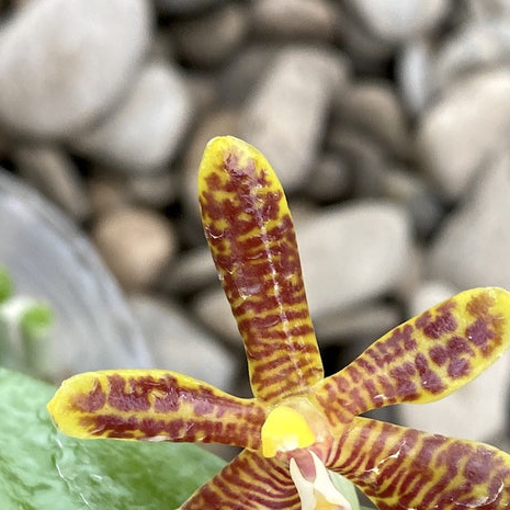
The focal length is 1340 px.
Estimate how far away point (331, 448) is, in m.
0.13
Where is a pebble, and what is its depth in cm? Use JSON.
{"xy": [337, 262], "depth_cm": 26.8}
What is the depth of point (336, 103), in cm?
29.5
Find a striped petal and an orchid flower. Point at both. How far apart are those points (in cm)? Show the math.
Striped petal: pixel (258, 267), depth ≈ 13.1 cm
Orchid flower: pixel (312, 427), depth ≈ 13.1 cm
Gap in the image plane ≈ 1.7 cm
Depth gap = 13.1 - 13.1 = 0.0 cm
Distance = sqrt(gap in the image plane^2 + depth gap^2) = sqrt(1.7^2 + 0.0^2) = 1.7 cm
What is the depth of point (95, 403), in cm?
12.4
